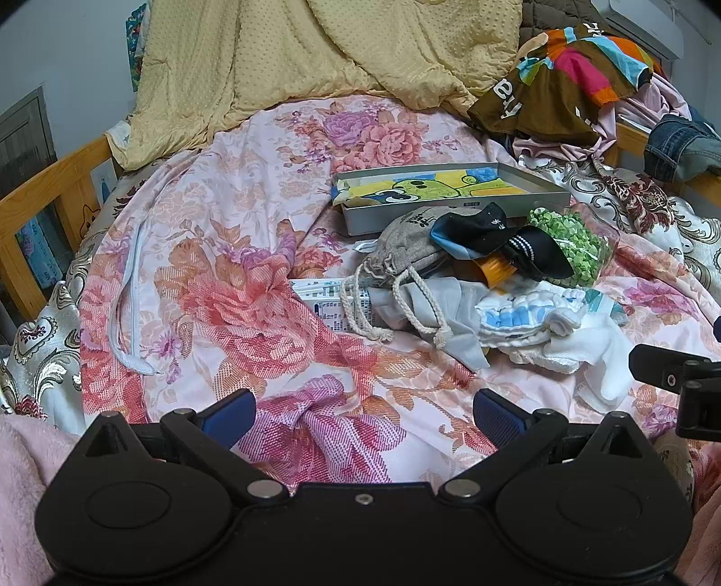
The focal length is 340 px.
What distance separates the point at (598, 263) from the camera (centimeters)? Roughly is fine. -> 37 centimeters
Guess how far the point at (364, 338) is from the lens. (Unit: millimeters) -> 301 millimeters
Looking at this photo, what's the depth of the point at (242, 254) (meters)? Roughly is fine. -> 0.38 meters
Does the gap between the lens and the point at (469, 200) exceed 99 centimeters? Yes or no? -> no
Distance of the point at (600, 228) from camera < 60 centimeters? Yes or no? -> yes
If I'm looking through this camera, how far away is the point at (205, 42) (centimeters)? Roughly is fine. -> 71 centimeters
